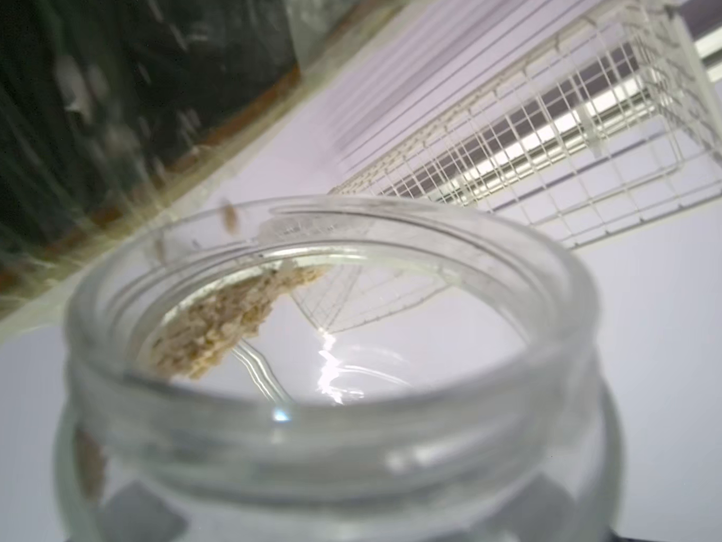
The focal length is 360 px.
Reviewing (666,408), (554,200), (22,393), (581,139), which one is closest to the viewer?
(581,139)

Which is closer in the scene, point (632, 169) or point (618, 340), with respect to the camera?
point (632, 169)

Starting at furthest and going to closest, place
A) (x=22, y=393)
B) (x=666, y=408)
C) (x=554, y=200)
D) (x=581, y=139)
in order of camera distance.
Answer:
1. (x=22, y=393)
2. (x=666, y=408)
3. (x=554, y=200)
4. (x=581, y=139)

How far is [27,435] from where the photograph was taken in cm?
46.4

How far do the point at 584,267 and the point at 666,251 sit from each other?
59 millimetres

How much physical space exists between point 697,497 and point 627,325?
232 mm

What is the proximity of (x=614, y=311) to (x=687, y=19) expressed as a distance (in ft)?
0.725

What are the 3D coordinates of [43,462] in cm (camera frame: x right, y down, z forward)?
(-44.8, 25.1, 47.3)

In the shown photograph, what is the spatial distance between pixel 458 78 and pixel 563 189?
0.131 metres

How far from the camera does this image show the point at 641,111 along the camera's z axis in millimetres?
269

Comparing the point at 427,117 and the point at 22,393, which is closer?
the point at 427,117

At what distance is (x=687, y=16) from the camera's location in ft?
0.820

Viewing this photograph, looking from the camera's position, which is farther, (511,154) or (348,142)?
(348,142)

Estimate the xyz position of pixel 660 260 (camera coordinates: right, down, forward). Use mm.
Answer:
(252, -9, 320)

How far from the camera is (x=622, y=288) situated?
0.344 meters

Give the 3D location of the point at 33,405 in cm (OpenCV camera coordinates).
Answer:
(-46.5, 17.8, 47.4)

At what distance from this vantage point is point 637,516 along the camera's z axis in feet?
1.574

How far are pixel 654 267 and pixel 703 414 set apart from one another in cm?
16.5

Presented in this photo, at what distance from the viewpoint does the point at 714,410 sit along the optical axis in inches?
14.52

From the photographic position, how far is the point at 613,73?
26.3cm

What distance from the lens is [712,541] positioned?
17.82 inches

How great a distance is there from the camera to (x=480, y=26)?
0.308 meters

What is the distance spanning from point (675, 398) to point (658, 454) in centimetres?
8.4
